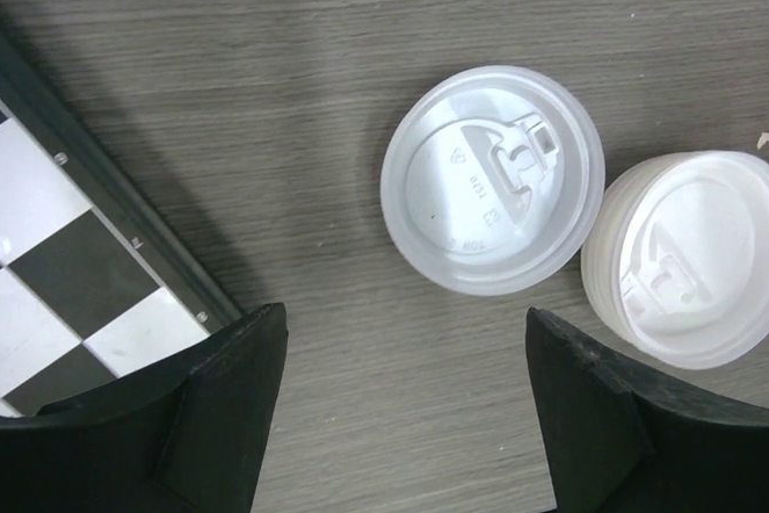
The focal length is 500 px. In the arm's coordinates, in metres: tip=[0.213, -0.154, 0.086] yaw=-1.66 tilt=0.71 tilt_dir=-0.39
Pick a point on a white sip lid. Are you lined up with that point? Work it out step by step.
White sip lid: at (493, 166)
Spot straight below the gripper: (366, 267)
Error right in the image: about 0.053 m
Error up in the image: about 0.043 m
Image right, in the arm's axes = (cos(yaw), sin(yaw)) = (cos(-1.66), sin(-1.66)) = (-0.089, -0.996)
Image up, in the arm's axes = (-sin(yaw), cos(yaw)) = (0.996, -0.089)
Move = error right * image right + error up * image up = 0.053 * (-0.089, -0.996) + 0.043 * (0.996, -0.089) = (0.038, -0.057) m
New position = tip + move = (0.213, -0.154) + (0.038, -0.057) = (0.251, -0.211) m
Distance to move = sqrt(0.038^2 + (-0.057)^2) = 0.069 m
Lined up (within 0.02 m)? 0.069 >= 0.02, so no
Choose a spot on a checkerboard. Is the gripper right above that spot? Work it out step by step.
Checkerboard: at (63, 303)
Spot straight below the gripper: (366, 267)
Error right in the image: about -0.111 m
Error up in the image: about -0.003 m
Image right, in the arm's axes = (cos(yaw), sin(yaw)) = (cos(-1.66), sin(-1.66)) = (-0.089, -0.996)
Image up, in the arm's axes = (-sin(yaw), cos(yaw)) = (0.996, -0.089)
Move = error right * image right + error up * image up = -0.111 * (-0.089, -0.996) + (-0.003) * (0.996, -0.089) = (0.007, 0.111) m
New position = tip + move = (0.213, -0.154) + (0.007, 0.111) = (0.220, -0.043) m
Distance to move = sqrt(0.007^2 + 0.111^2) = 0.111 m
Lined up (within 0.02 m)? 0.111 >= 0.02, so no
